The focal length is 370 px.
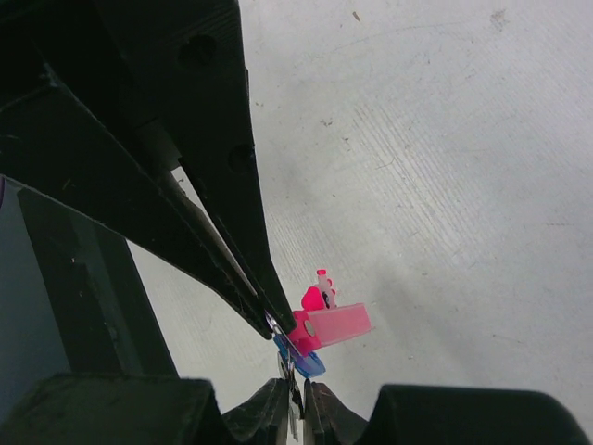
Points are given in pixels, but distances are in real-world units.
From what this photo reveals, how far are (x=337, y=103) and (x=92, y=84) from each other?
0.28 meters

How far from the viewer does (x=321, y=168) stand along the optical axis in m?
0.33

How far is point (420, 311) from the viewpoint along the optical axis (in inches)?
12.31

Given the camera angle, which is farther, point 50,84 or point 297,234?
point 297,234

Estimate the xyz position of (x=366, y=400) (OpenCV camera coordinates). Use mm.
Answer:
(68, 168, 342)

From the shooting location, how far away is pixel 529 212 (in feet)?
0.89

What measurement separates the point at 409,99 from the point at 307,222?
0.14 meters

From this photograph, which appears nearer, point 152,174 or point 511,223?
point 152,174

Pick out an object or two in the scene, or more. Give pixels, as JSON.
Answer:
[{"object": "keyring", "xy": [276, 329]}, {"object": "blue key", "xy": [302, 360]}]

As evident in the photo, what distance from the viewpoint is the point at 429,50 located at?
0.29 m

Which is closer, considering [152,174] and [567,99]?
[152,174]

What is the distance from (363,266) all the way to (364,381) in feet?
0.36

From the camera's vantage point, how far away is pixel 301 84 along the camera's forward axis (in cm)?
33.3

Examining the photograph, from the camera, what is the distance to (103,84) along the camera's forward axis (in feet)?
0.23

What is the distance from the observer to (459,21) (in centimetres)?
27.6

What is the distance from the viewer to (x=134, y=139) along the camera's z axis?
8.0 centimetres

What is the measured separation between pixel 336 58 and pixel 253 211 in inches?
10.08

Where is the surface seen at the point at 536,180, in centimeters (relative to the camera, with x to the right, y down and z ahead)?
(18.0, -3.0, 26.8)
